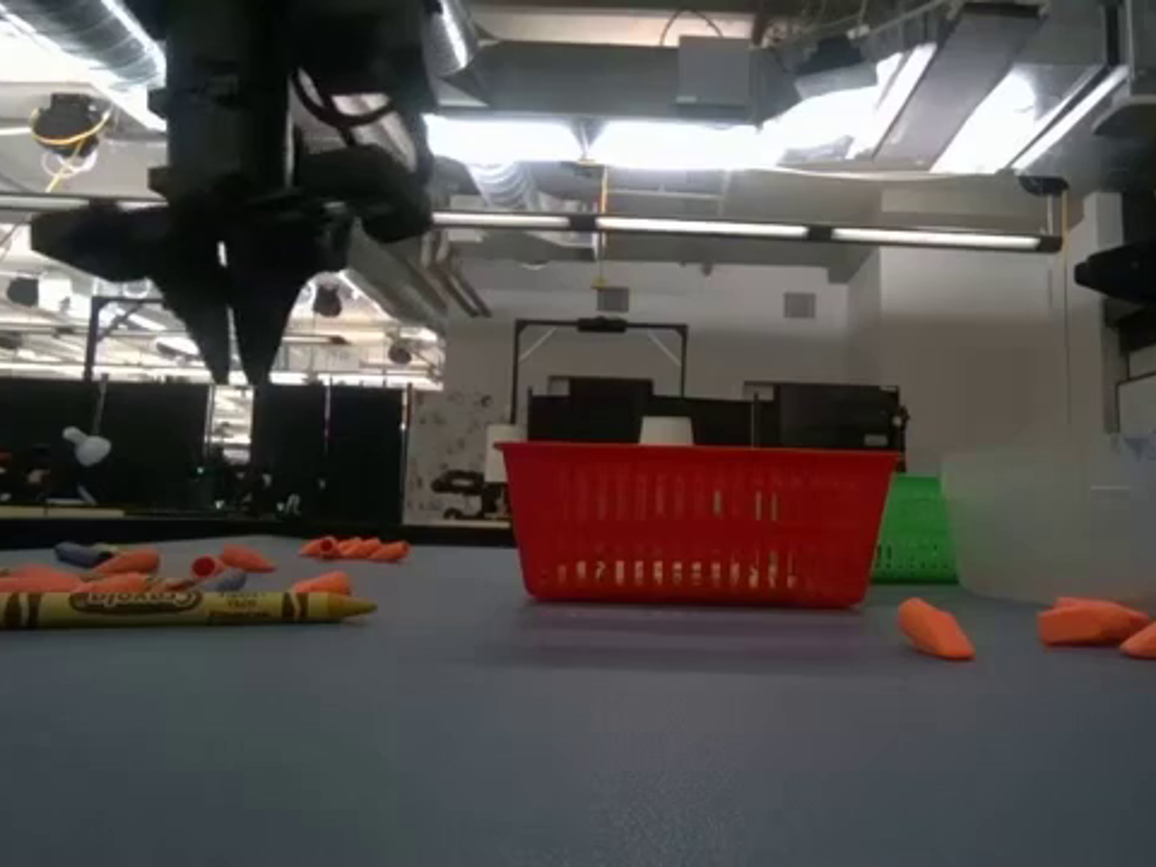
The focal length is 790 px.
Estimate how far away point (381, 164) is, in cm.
36.5
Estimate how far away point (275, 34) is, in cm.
41.1
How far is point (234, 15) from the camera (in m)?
0.39
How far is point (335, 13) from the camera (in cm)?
39.5
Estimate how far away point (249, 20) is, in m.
0.40
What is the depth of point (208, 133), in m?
0.38
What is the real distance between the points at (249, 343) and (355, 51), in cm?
16.0
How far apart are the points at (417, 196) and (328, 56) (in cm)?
8.5
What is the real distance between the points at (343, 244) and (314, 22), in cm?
11.7
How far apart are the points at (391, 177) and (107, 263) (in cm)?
18.4
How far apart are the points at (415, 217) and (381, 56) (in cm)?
8.9
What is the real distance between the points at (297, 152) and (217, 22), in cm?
6.7
